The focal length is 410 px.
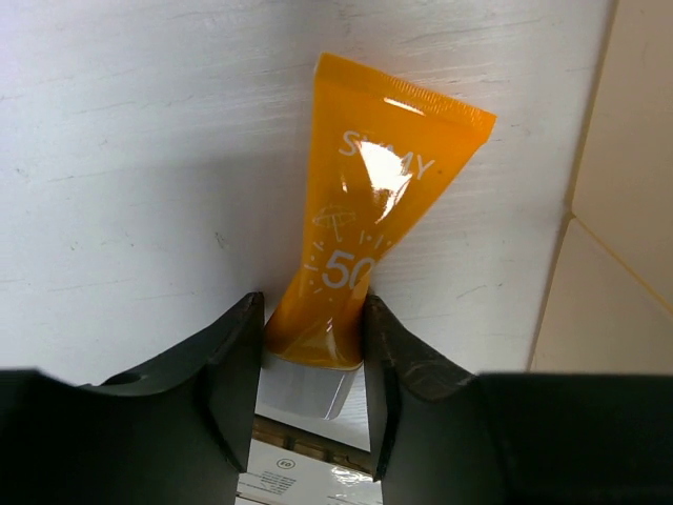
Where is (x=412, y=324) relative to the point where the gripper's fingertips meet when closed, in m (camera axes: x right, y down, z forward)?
(0.037, 0.009, 0.007)

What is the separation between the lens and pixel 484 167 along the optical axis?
0.400 ft

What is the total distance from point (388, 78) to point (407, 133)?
1.3cm

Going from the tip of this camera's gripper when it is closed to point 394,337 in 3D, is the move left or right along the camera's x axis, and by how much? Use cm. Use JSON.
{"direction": "right", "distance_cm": 2.2}

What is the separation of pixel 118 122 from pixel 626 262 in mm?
136

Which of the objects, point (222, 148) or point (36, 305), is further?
point (36, 305)

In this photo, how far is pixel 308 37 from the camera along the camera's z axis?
10.2 centimetres

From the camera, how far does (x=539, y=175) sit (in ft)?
0.404

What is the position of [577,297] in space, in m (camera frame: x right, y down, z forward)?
(0.075, 0.012, 0.123)

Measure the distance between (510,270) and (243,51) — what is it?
109mm

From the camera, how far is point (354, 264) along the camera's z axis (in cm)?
11.7

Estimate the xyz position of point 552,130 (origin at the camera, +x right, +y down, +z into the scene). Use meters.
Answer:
(0.063, -0.035, 0.116)

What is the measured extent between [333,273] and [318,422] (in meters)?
0.101

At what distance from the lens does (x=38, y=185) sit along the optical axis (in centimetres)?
12.3

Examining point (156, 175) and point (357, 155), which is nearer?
point (357, 155)

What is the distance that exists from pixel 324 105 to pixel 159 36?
0.045 meters

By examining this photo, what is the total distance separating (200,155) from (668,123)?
111mm

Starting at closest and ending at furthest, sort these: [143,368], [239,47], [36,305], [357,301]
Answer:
[143,368], [239,47], [357,301], [36,305]

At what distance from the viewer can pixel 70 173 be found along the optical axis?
121 mm

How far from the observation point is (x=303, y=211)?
0.129m

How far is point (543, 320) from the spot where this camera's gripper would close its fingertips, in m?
0.086

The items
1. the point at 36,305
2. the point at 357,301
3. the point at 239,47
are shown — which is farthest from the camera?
the point at 36,305

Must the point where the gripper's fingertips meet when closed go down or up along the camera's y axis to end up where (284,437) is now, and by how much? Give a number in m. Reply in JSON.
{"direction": "down", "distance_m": 0.065}

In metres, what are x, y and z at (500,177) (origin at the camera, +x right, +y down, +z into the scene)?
(0.051, -0.024, 0.123)

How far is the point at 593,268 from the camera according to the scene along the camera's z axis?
0.113 m

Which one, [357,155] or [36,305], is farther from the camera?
[36,305]

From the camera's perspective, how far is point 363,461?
0.200m
